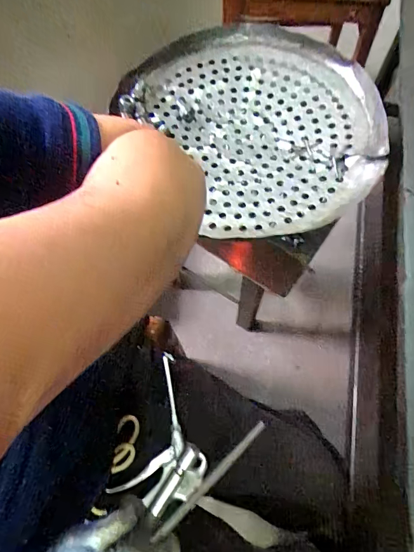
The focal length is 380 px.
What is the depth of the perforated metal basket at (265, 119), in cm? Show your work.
Edges: (109, 112), (385, 112)
True size ~ 39.4 cm
Size in pixels = 385 - 109 = 276 px
Depth = focal length * true size / size in pixels = 380 * 39.4 / 276 = 54.2 cm
